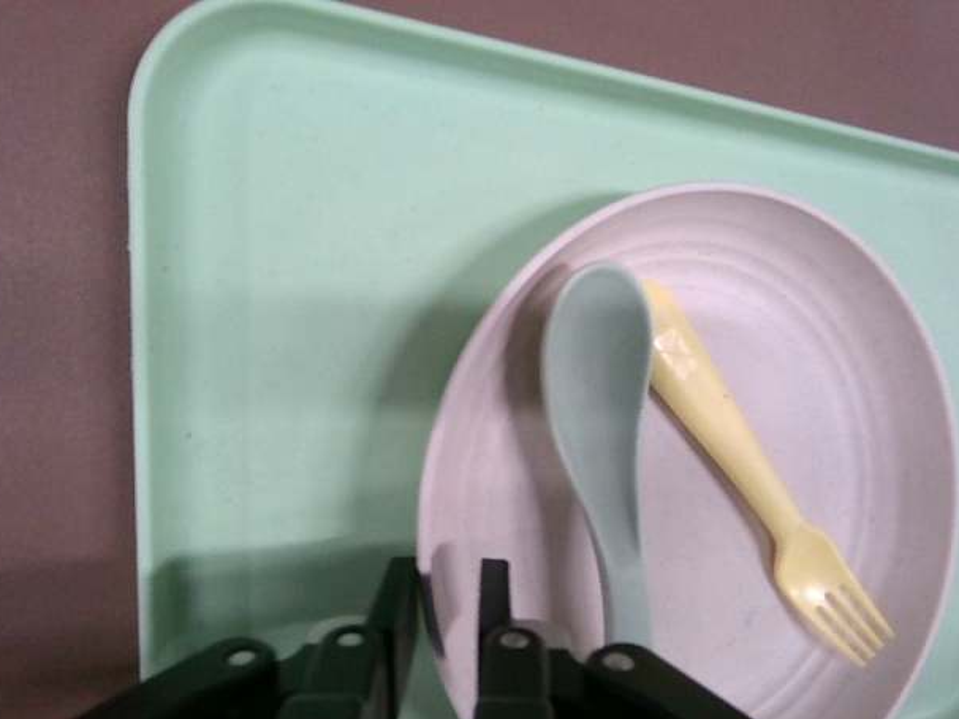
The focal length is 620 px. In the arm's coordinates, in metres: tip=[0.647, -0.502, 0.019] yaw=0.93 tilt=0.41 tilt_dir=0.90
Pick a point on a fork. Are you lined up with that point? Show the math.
Fork: at (815, 578)
Spot straight below the gripper: (449, 618)
Error right in the picture: about 0.132 m
Error up in the picture: about -0.011 m (measured parallel to the ground, though from here the point appears above the landing spot)
Picture right, in the arm's axes = (cos(yaw), sin(yaw)) = (cos(0.93), sin(0.93)) = (0.598, 0.802)
Picture up, in the arm's axes = (-sin(yaw), cos(yaw)) = (-0.802, 0.598)
Move = error right * picture right + error up * picture up = 0.132 * (0.598, 0.802) + (-0.011) * (-0.802, 0.598) = (0.088, 0.099) m
New position = tip + move = (0.647, -0.502) + (0.088, 0.099) = (0.735, -0.403) m
Length of the move = sqrt(0.088^2 + 0.099^2) = 0.132 m
Lined up (within 0.02 m)? 0.132 >= 0.02, so no
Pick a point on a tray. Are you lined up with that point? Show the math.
Tray: at (347, 173)
Spot straight below the gripper: (449, 618)
Error right in the picture: about -0.019 m
Error up in the picture: about 0.118 m
Picture right, in the arm's axes = (cos(yaw), sin(yaw)) = (cos(0.93), sin(0.93)) = (0.598, 0.802)
Picture up, in the arm's axes = (-sin(yaw), cos(yaw)) = (-0.802, 0.598)
Move = error right * picture right + error up * picture up = -0.019 * (0.598, 0.802) + 0.118 * (-0.802, 0.598) = (-0.106, 0.055) m
New position = tip + move = (0.647, -0.502) + (-0.106, 0.055) = (0.541, -0.447) m
Length of the move = sqrt((-0.106)^2 + 0.055^2) = 0.119 m
Lined up (within 0.02 m)? 0.119 >= 0.02, so no
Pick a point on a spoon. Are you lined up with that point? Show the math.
Spoon: at (597, 339)
Spot straight below the gripper: (449, 618)
Error right in the picture: about 0.039 m
Error up in the picture: about 0.074 m
Picture right, in the arm's axes = (cos(yaw), sin(yaw)) = (cos(0.93), sin(0.93)) = (0.598, 0.802)
Picture up, in the arm's axes = (-sin(yaw), cos(yaw)) = (-0.802, 0.598)
Move = error right * picture right + error up * picture up = 0.039 * (0.598, 0.802) + 0.074 * (-0.802, 0.598) = (-0.036, 0.076) m
New position = tip + move = (0.647, -0.502) + (-0.036, 0.076) = (0.611, -0.426) m
Length of the move = sqrt((-0.036)^2 + 0.076^2) = 0.084 m
Lined up (within 0.02 m)? 0.084 >= 0.02, so no
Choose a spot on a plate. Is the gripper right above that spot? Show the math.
Plate: at (818, 344)
Spot straight below the gripper: (449, 618)
Error right in the picture: about 0.139 m
Error up in the picture: about 0.070 m
Picture right, in the arm's axes = (cos(yaw), sin(yaw)) = (cos(0.93), sin(0.93)) = (0.598, 0.802)
Picture up, in the arm's axes = (-sin(yaw), cos(yaw)) = (-0.802, 0.598)
Move = error right * picture right + error up * picture up = 0.139 * (0.598, 0.802) + 0.070 * (-0.802, 0.598) = (0.027, 0.153) m
New position = tip + move = (0.647, -0.502) + (0.027, 0.153) = (0.674, -0.349) m
Length of the move = sqrt(0.027^2 + 0.153^2) = 0.155 m
Lined up (within 0.02 m)? 0.155 >= 0.02, so no
